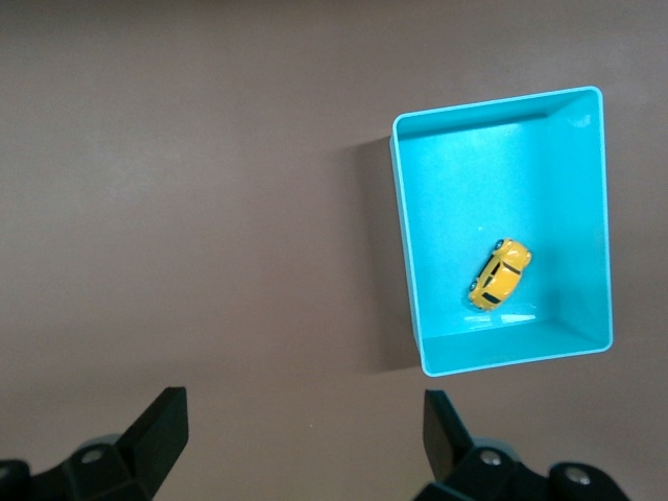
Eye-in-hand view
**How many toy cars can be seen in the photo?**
There is one toy car.

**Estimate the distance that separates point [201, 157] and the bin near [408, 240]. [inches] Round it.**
about 12 in

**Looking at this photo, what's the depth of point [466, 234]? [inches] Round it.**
about 23 in

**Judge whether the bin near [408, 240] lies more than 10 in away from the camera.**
yes

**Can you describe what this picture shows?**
A small yellow toy car sits in a bright blue rectangular bin on a plain brownish surface, with two black gripper fingers at the bottom edge.

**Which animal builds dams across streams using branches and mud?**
The beaver

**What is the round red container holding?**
The container is actually rectangular and blue; it holds a toy car.

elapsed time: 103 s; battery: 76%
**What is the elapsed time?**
103 s

